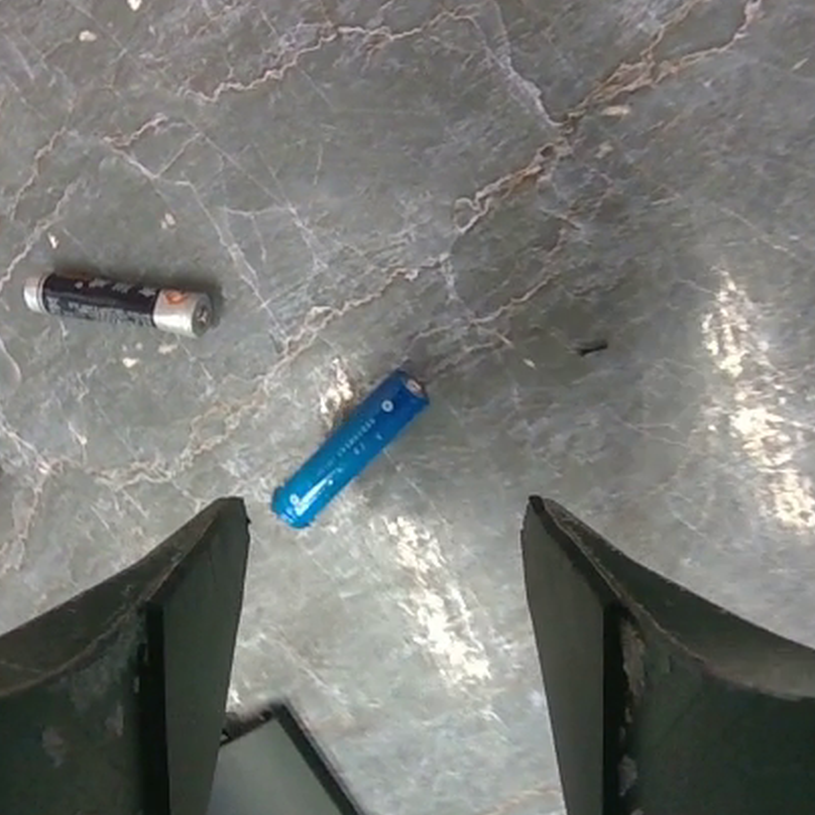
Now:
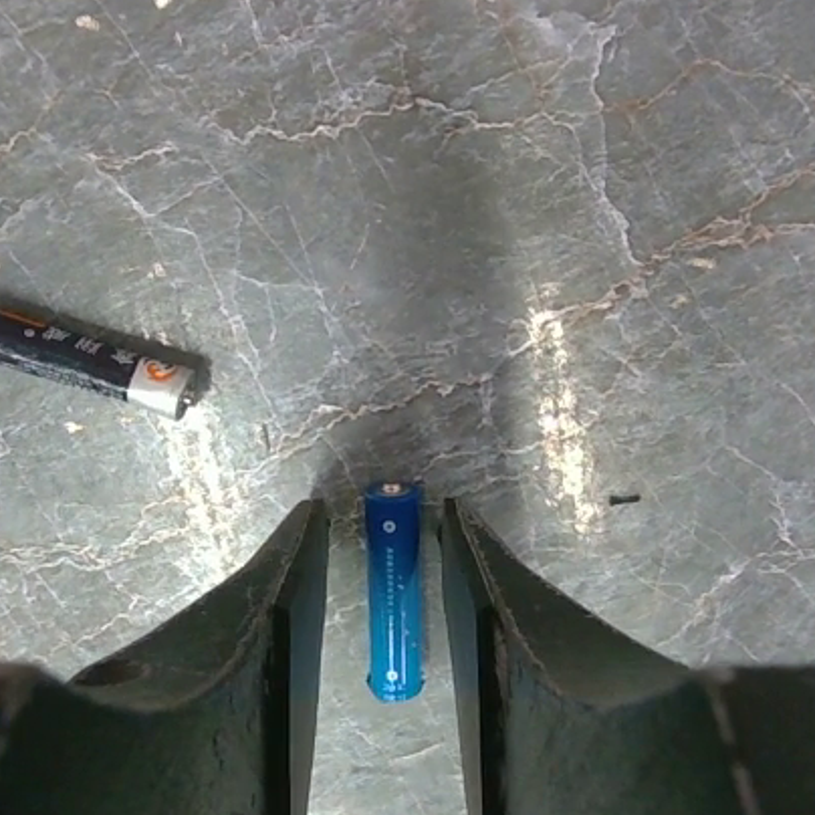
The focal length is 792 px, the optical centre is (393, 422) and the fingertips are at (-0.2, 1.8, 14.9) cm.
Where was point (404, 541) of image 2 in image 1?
[402, 415]
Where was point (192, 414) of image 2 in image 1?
[214, 333]
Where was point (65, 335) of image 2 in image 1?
[105, 283]
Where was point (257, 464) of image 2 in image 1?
[271, 369]
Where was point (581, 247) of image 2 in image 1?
[503, 121]
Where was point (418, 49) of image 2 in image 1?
out of view
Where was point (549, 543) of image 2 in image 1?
[533, 401]
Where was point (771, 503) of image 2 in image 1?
[739, 328]
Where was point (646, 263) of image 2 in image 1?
[564, 122]
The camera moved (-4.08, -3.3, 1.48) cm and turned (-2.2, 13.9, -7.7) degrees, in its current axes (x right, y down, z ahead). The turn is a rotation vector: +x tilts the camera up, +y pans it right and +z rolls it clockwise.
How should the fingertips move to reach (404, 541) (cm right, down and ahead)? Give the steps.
Match in image 1: (402, 415)
Lens distortion: small
With the camera's turn undone = (402, 415) rotated by (2.2, -13.9, 7.7) degrees = (210, 372)
Shift in x = 210 - 404 = -194 px
Pixels from centre = 210 - 393 = -183 px
Depth = (focal length * move right - pixels from centre * move ahead) / shift = (792 * (-4.08) - (-183) * 1.48) / (-194) = (-3231.36 - (-270.84)) / (-194) = -2960.52 / (-194) = 15.3 cm
Right of the camera = (x - centre x) * depth / focal length = (404 - 393) * 15.3 / 792 = 0.2 cm
Down from the camera = (y - centre y) * depth / focal length = (541 - 422) * 15.3 / 792 = 2.3 cm
From the fingertips = (right, down, depth) - fingertips = (0.2, 2.3, 15.3) - (-0.2, 1.8, 14.9) = (0.4, 0.5, 0.4) cm
Would the fingertips close on that exact spot? yes
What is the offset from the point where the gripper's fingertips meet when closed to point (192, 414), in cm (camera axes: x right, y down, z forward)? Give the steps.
Match in image 1: (214, 333)
Lens distortion: small
With the camera's turn undone = (214, 333) rotated by (2.2, -13.9, 7.7) degrees = (12, 253)
Shift in x = 12 - 192 = -180 px
Pixels from centre = 12 - 393 = -381 px
Depth = (focal length * move right - pixels from centre * move ahead) / shift = (792 * (-4.08) - (-381) * 1.48) / (-180) = (-3231.36 - (-563.88)) / (-180) = -2667.48 / (-180) = 14.8 cm
Right of the camera = (x - centre x) * depth / focal length = (192 - 393) * 14.8 / 792 = -3.8 cm
Down from the camera = (y - centre y) * depth / focal length = (414 - 422) * 14.8 / 792 = -0.1 cm
From the fingertips = (right, down, depth) - fingertips = (-3.8, -0.1, 14.8) - (-0.2, 1.8, 14.9) = (-3.6, -1.9, -0.1) cm
Would the fingertips close on that exact spot? maybe
